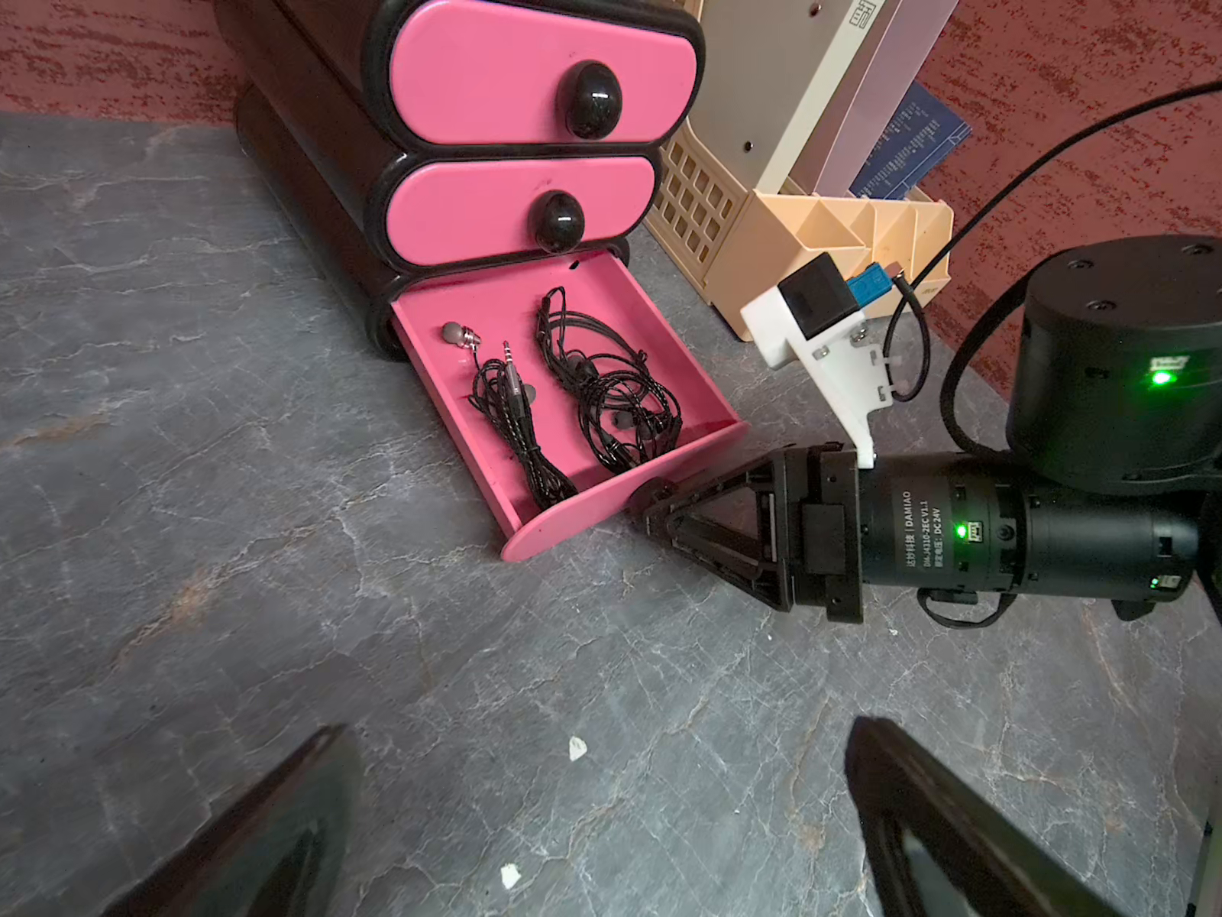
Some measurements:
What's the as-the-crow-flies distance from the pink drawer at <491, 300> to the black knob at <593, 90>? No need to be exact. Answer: 15 centimeters
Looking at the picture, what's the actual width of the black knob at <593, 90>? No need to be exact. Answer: 3 centimeters
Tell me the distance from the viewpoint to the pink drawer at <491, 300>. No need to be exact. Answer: 35 centimeters
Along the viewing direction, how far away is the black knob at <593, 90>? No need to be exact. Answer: 23 centimeters
